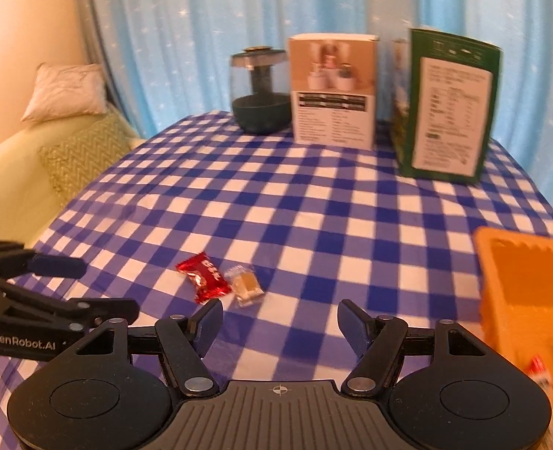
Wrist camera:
**Camera-to-point at [367, 385] range? Spell it out.**
Five centimetres

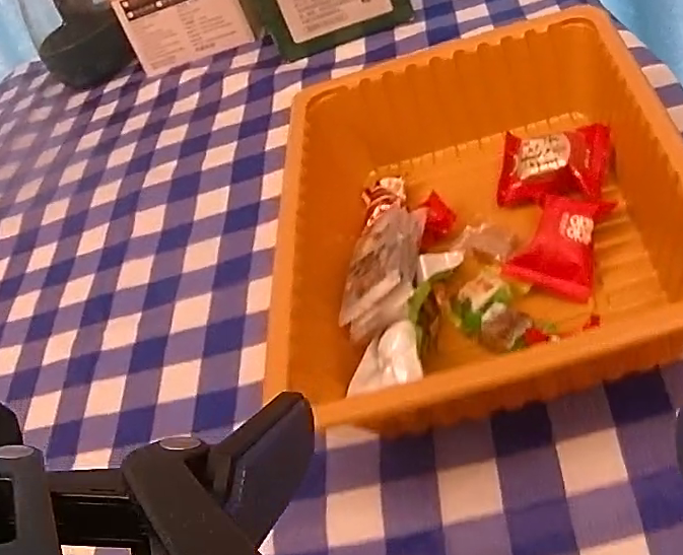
**Camera-to-point at [592, 277] range? Spell it out.**
Thirty-seven centimetres

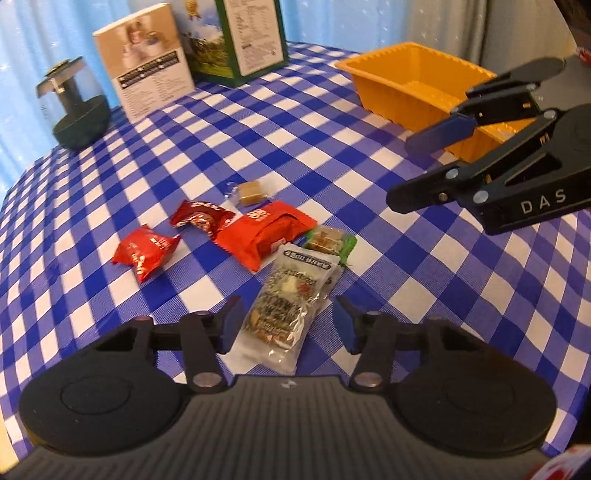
**Camera-to-point at [358, 150] range? Spell it out.**
Twenty-eight centimetres

